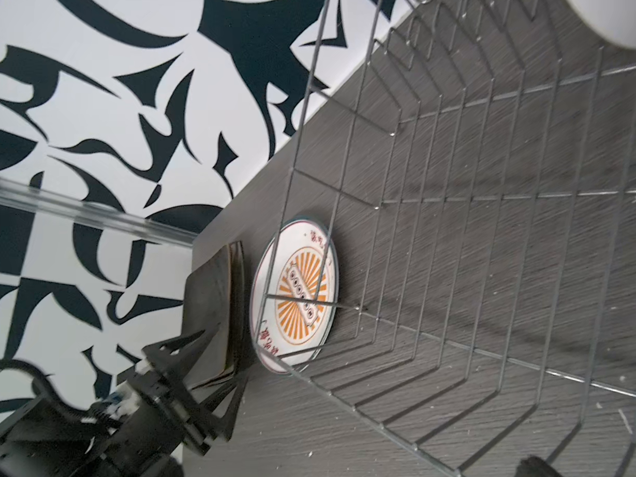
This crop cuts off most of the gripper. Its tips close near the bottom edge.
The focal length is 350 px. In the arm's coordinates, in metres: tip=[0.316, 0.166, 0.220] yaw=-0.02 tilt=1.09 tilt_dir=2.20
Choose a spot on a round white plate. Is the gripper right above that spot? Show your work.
Round white plate: at (296, 326)
Going straight down, the gripper lands at: (586, 428)
Error right in the image ≈ -0.318 m
Error up in the image ≈ 0.105 m
Image right, in the arm's axes = (cos(yaw), sin(yaw)) = (cos(-0.02), sin(-0.02)) = (1.000, -0.020)
Image up, in the arm's axes = (-sin(yaw), cos(yaw)) = (0.020, 1.000)
Move = error right * image right + error up * image up = -0.318 * (1.000, -0.020) + 0.105 * (0.020, 1.000) = (-0.316, 0.111) m
Goal = tip + move = (0.316, 0.166) + (-0.316, 0.111) = (0.000, 0.277) m
Length of the move = sqrt((-0.316)^2 + 0.111^2) = 0.335 m
Lined up (within 0.02 m)? 0.335 >= 0.02, so no
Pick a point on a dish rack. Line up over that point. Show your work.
Dish rack: at (530, 188)
Going straight down, the gripper lands at: (586, 428)
Error right in the image ≈ -0.006 m
Error up in the image ≈ 0.167 m
Image right, in the arm's axes = (cos(yaw), sin(yaw)) = (cos(-0.02), sin(-0.02)) = (1.000, -0.020)
Image up, in the arm's axes = (-sin(yaw), cos(yaw)) = (0.020, 1.000)
Move = error right * image right + error up * image up = -0.006 * (1.000, -0.020) + 0.167 * (0.020, 1.000) = (-0.003, 0.167) m
Goal = tip + move = (0.316, 0.166) + (-0.003, 0.167) = (0.313, 0.333) m
Length of the move = sqrt((-0.003)^2 + 0.167^2) = 0.167 m
Lined up to begin with (within 0.02 m)? 0.167 >= 0.02, so no
